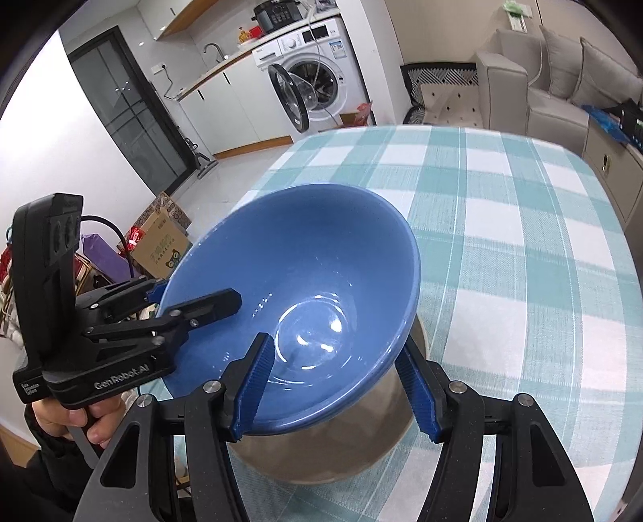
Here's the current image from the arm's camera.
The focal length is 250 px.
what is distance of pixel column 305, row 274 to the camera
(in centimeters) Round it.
20 centimeters.
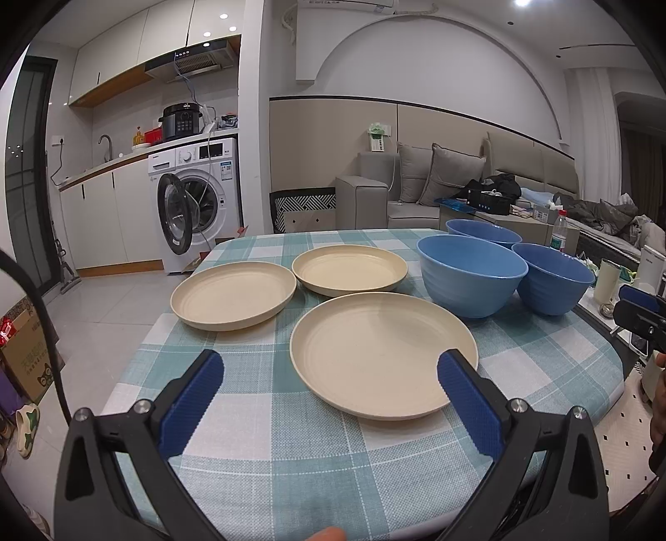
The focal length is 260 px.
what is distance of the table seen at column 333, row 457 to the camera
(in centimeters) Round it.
16 centimeters.
